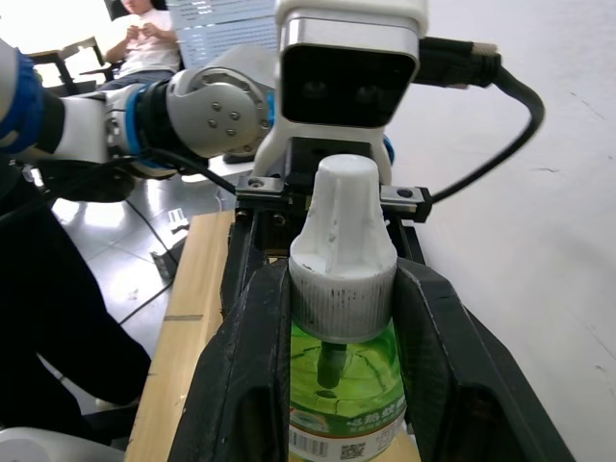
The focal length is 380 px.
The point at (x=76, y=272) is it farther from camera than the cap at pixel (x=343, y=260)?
yes
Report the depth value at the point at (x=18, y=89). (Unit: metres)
0.211m
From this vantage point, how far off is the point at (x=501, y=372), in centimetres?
6.2cm
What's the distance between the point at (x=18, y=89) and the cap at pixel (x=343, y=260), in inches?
9.0in
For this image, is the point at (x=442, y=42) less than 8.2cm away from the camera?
no
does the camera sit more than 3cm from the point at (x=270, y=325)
yes
